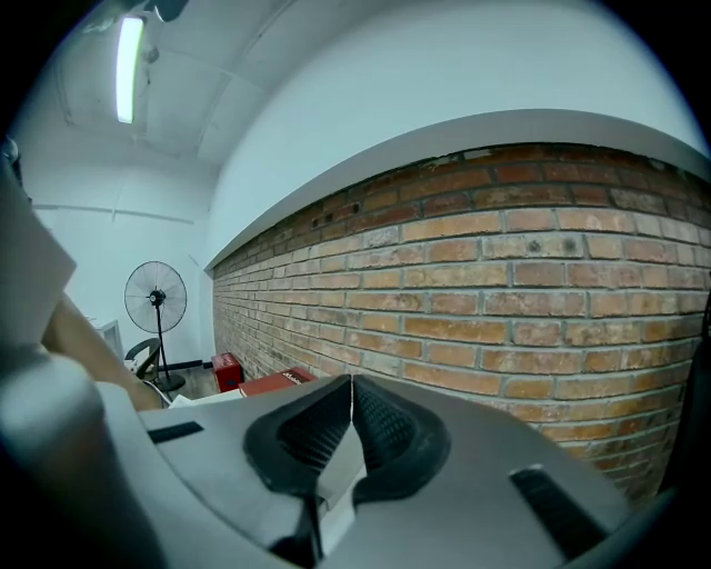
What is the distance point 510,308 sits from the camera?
0.26 meters

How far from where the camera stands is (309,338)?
1.970 feet

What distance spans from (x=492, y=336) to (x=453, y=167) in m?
0.40

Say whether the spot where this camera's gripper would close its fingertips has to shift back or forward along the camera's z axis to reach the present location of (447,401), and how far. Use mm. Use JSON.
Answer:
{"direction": "back", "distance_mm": 39}

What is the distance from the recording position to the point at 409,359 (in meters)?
0.38

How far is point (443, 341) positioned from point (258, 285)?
3.115 feet

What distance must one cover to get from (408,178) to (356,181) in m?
0.15

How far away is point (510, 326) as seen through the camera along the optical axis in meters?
0.26

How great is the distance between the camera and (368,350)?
453 millimetres

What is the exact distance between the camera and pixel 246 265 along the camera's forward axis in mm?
1037

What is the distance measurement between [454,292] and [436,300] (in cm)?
4.5

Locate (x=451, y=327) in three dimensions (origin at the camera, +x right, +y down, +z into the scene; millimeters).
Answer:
(207, 89, 331)

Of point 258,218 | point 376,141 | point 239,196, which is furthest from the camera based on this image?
point 239,196

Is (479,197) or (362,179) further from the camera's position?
(362,179)

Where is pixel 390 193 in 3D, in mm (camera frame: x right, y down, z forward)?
(96, -259, 431)

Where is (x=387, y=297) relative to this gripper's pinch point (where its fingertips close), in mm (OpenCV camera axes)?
(87, -24, 322)

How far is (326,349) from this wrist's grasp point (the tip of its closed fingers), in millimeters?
481

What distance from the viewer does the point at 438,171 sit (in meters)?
0.35

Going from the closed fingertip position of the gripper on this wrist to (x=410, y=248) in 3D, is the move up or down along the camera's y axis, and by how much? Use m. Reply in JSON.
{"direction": "up", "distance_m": 0.146}

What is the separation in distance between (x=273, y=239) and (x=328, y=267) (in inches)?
17.70

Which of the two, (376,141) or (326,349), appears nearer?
(376,141)

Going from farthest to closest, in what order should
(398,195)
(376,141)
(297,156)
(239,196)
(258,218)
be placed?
(239,196) → (258,218) → (297,156) → (398,195) → (376,141)

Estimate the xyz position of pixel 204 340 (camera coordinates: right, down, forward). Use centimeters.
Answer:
(-204.6, 73.7, 175.7)

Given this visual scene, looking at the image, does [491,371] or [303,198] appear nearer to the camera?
[491,371]

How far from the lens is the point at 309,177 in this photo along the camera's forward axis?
421 mm

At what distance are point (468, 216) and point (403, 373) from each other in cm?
40.4

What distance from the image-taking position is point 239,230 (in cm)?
77.8
